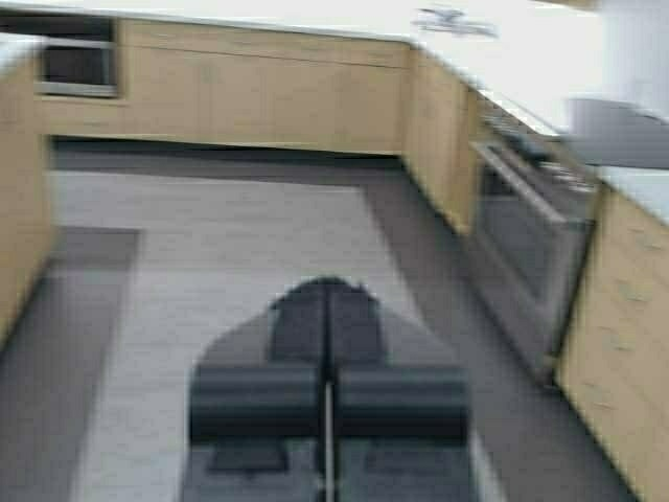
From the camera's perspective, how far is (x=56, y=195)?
323.7cm

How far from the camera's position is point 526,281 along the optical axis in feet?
7.32

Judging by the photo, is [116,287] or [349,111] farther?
[349,111]

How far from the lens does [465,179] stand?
3.10m

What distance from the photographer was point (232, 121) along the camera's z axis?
3.79 metres

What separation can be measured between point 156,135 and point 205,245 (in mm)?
1163

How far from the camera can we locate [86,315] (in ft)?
7.77

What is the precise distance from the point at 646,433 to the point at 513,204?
35.06 inches

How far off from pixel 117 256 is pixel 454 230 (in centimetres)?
152.1

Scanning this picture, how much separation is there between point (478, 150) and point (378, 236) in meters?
0.74

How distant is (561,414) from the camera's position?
6.859 ft

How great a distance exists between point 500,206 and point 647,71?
0.70m

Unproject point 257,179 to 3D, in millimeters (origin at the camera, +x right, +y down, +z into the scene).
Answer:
(-416, -482, 3655)

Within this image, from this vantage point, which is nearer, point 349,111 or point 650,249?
point 650,249

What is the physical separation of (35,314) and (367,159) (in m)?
2.28

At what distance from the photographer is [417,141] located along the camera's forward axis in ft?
11.88

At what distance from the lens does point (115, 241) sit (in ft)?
9.44

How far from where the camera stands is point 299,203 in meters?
3.42

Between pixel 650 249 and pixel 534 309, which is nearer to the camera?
pixel 650 249

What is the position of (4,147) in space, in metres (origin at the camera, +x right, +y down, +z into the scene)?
(-0.986, -0.365, 2.055)

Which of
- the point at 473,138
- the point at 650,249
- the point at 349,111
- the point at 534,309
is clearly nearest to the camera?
the point at 650,249

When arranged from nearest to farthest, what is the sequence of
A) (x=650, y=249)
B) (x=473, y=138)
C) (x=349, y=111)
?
(x=650, y=249)
(x=473, y=138)
(x=349, y=111)

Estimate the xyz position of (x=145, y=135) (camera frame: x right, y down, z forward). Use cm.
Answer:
(-104.6, -74.2, 379.4)
